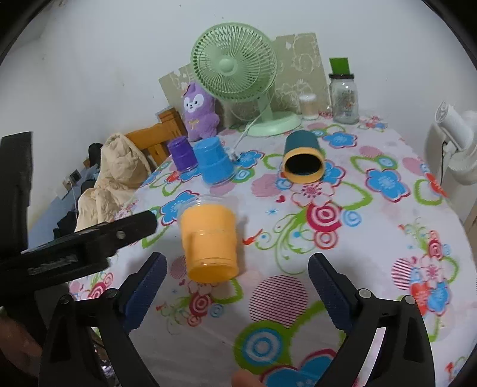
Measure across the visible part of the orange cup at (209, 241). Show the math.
Physical size ≈ 9.1 cm
Edge pixels: (205, 203), (215, 284)
Apparent size = √((215 - 205)² + (284 - 203)²) = 82 px
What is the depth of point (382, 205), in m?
0.193
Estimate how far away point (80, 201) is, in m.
0.498
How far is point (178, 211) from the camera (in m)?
0.330
